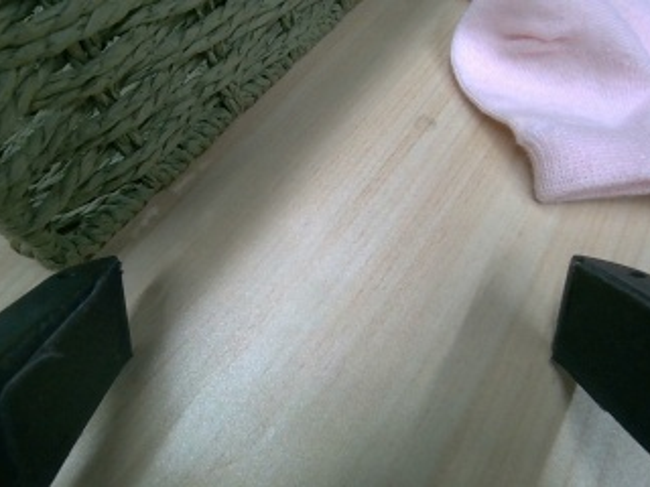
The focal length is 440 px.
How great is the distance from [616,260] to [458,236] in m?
0.039

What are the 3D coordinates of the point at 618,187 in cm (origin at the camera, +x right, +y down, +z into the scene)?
(7.8, -1.5, 12.2)

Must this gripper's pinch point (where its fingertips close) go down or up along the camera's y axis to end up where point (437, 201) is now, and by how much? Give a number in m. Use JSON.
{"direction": "up", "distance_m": 0.018}

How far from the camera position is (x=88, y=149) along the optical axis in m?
0.085

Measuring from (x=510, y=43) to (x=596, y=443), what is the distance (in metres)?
0.117

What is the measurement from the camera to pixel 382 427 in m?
0.091

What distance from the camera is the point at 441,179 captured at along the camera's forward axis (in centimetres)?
11.9

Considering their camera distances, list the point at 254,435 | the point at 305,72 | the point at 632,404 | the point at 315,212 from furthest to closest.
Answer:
the point at 305,72 > the point at 315,212 > the point at 254,435 > the point at 632,404

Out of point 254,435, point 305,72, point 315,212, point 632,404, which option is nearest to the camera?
point 632,404

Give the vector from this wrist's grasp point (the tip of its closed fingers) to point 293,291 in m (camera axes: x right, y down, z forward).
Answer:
(-0.010, 0.004, -0.011)

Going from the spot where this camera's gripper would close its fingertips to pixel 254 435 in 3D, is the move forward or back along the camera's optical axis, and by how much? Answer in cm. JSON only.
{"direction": "back", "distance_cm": 2.5}

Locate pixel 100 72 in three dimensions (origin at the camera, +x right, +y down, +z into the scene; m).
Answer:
(-0.042, -0.032, 0.079)

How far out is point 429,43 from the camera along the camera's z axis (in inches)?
5.62

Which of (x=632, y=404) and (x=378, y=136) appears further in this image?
(x=378, y=136)

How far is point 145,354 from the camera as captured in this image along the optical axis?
94mm

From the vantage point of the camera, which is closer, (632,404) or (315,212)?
(632,404)

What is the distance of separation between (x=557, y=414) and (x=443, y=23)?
0.397 ft

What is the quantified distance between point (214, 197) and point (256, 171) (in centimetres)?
1.3

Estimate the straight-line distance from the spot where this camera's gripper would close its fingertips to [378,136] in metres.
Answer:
0.041

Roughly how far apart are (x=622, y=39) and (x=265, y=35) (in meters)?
0.106

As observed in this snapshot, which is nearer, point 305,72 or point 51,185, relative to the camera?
point 51,185

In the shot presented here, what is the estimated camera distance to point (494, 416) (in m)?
0.094

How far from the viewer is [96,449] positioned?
0.278ft

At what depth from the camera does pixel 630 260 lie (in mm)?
112

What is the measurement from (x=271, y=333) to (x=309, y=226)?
0.094 ft

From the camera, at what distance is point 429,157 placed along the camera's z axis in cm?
12.3

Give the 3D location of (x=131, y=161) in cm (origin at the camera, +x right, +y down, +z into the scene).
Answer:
(-4.3, -1.8, 9.6)
